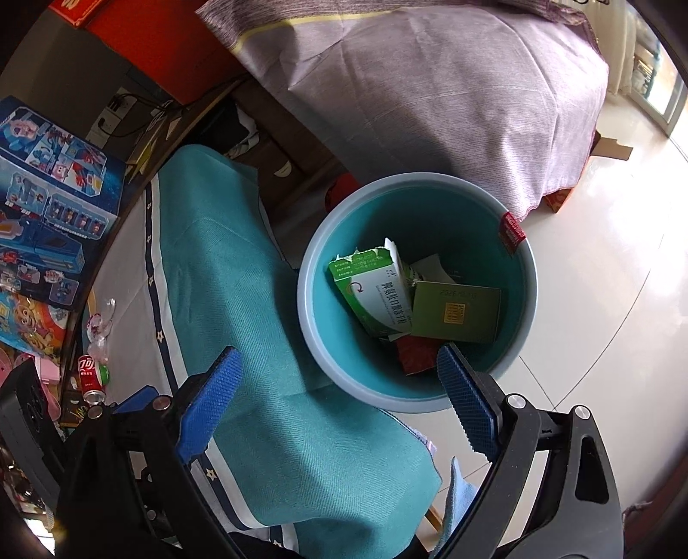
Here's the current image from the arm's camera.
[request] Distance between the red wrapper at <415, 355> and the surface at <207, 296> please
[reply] approximately 26.5 cm
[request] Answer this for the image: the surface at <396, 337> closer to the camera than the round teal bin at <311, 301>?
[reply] nope
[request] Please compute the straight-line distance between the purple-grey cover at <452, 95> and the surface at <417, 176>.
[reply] approximately 10.6 cm
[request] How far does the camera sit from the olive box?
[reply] approximately 25.9 cm
